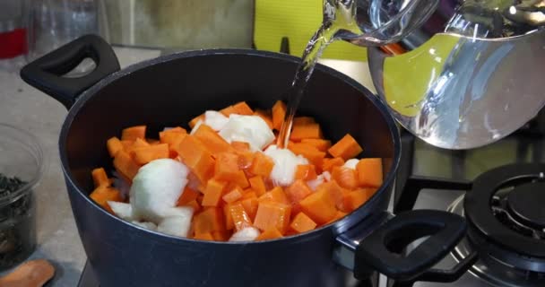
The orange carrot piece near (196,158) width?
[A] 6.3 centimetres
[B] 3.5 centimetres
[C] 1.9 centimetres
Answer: C
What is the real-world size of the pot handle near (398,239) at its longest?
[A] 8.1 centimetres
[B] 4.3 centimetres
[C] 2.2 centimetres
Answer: A
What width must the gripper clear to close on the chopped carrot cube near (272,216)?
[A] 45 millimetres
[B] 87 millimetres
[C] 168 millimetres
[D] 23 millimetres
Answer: D
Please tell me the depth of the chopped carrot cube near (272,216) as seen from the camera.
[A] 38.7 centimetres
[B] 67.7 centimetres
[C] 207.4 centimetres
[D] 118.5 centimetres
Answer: B
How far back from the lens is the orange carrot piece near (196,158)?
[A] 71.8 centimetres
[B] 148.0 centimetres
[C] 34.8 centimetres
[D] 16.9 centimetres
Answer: A
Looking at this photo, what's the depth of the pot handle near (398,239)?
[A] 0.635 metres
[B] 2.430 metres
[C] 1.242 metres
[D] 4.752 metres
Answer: A
